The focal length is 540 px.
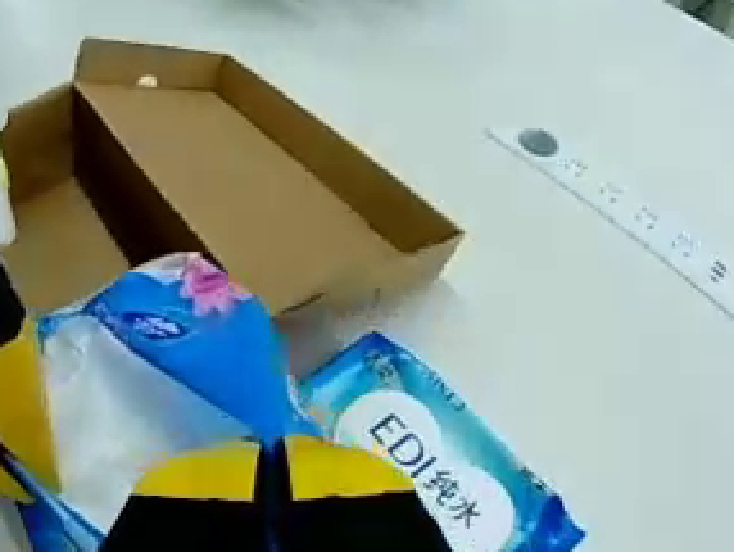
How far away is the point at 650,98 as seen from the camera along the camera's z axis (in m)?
0.559

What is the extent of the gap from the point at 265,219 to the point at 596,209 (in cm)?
28.6

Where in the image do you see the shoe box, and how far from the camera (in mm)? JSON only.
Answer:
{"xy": [219, 173], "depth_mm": 356}

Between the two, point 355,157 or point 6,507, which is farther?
point 355,157

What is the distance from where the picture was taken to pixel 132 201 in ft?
1.173

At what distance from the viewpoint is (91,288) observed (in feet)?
1.167

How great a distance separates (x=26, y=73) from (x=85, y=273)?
1.245 feet

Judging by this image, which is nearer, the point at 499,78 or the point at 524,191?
the point at 524,191

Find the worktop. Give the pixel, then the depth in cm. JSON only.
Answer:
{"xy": [681, 391], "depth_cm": 33.4}

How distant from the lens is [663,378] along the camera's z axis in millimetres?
340

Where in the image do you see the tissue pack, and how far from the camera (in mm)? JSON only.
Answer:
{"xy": [193, 340], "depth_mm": 139}

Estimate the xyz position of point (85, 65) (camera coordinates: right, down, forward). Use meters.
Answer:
(-0.229, -0.171, 0.377)

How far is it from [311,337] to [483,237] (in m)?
0.158

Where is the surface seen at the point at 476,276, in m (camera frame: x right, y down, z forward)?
(0.080, 0.001, 0.390)

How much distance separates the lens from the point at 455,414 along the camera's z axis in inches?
11.14

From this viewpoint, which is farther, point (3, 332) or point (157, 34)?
point (157, 34)

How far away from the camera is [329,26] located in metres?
0.621

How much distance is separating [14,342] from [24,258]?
32.3cm

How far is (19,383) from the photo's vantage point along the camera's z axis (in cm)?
10.7

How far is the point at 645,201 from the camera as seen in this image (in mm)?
448
